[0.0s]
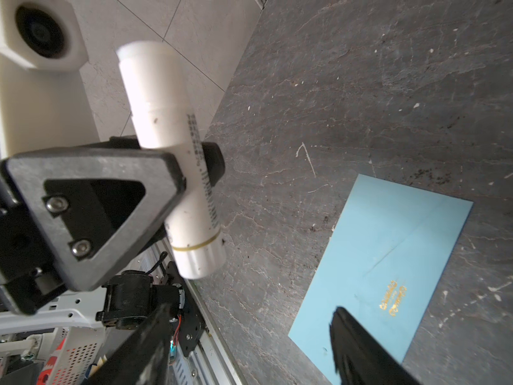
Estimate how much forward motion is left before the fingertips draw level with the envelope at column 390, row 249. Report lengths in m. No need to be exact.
0.12 m
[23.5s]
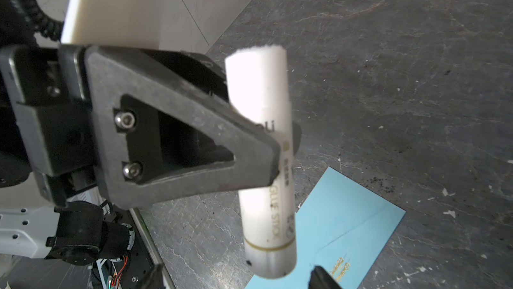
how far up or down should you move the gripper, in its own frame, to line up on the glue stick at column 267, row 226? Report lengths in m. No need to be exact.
up by 0.02 m
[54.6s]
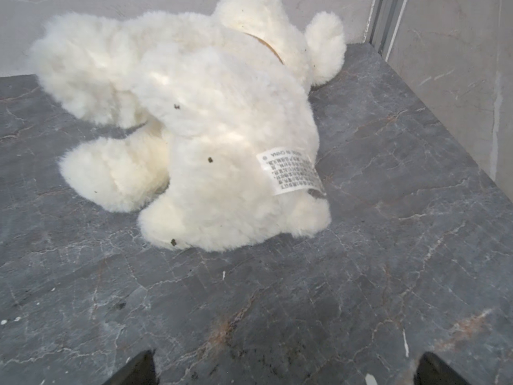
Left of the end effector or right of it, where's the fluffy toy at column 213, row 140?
left
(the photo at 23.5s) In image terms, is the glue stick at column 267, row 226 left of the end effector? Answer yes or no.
no
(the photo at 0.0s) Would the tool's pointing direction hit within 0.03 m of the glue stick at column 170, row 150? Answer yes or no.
no
